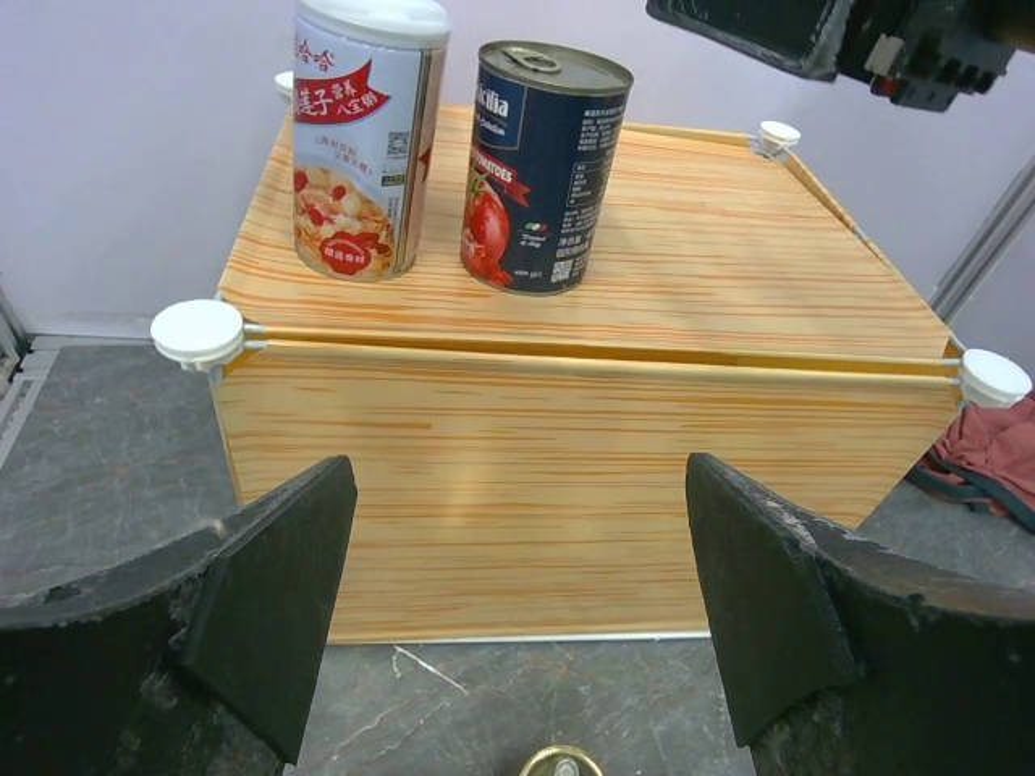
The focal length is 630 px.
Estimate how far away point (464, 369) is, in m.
0.29
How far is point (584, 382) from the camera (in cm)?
30.9
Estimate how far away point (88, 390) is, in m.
0.65
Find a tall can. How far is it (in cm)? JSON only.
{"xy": [367, 55], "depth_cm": 25.1}
